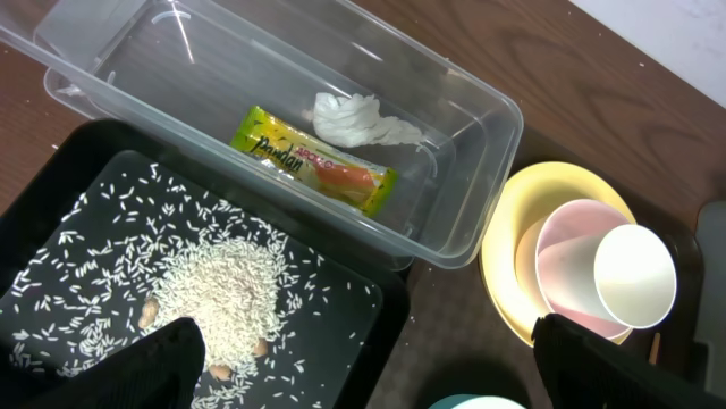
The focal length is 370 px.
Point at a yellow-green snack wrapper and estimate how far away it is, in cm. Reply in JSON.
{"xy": [346, 177], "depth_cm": 31.0}
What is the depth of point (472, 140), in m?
0.304
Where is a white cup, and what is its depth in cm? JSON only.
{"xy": [606, 272], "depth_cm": 27.4}
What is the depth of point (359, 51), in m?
0.286
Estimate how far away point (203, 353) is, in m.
0.099
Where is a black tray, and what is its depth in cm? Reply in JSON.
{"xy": [107, 143], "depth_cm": 27.8}
